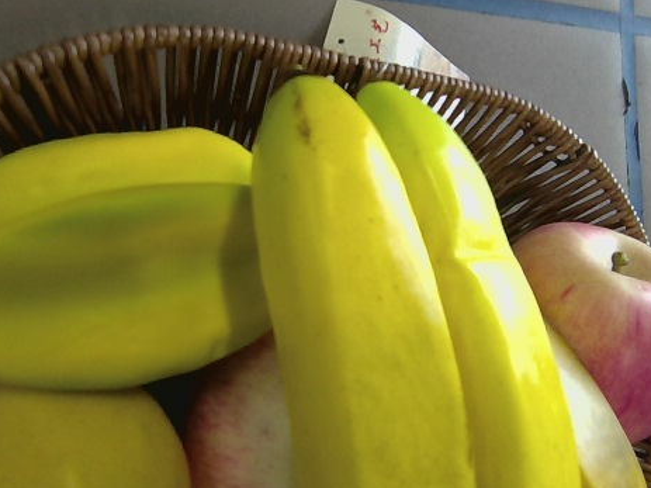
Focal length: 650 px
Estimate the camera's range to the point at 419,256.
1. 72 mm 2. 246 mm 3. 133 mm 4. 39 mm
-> 3.
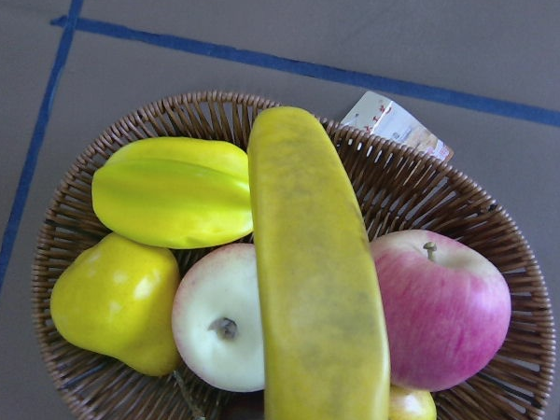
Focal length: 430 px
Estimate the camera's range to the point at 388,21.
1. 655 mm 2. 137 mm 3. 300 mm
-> 3.
